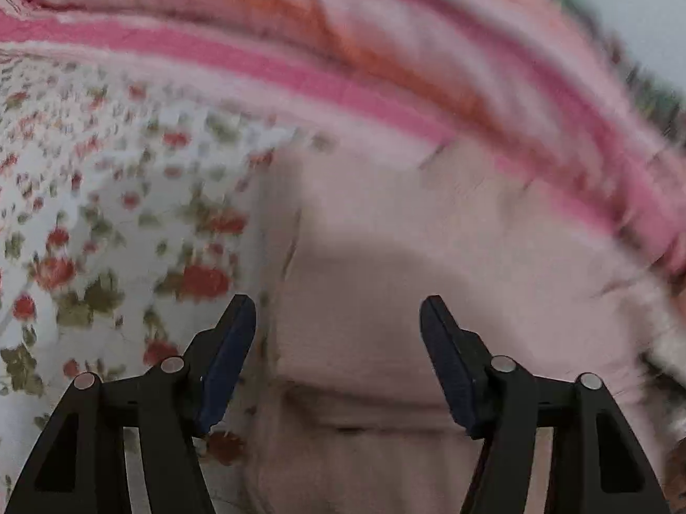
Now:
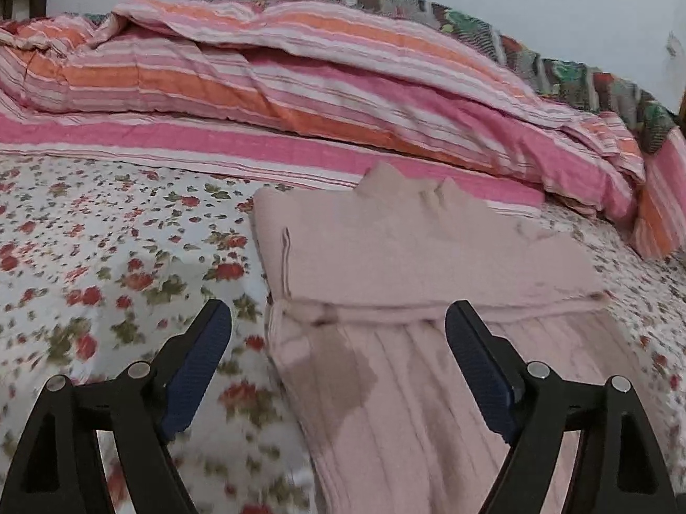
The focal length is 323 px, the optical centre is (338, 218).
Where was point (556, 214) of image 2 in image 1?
[623, 253]
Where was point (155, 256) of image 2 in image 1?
[91, 229]
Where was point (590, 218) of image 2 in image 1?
[645, 264]
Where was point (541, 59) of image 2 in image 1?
[642, 69]
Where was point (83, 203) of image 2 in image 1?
[31, 123]
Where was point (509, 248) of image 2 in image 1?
[589, 298]
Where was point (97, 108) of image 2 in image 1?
[103, 5]
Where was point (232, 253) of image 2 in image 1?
[216, 246]
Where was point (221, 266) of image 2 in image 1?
[192, 269]
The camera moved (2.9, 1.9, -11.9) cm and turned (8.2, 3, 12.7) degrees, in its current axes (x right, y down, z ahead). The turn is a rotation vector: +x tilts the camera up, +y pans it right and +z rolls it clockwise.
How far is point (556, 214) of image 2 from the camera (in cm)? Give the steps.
In image 1: (623, 253)
Lens distortion: too large to triangulate
Depth by eye ≈ 50.7 cm
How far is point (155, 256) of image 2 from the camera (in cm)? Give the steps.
In image 1: (91, 229)
Lens distortion: too large to triangulate
Depth by eye ≈ 23.3 cm
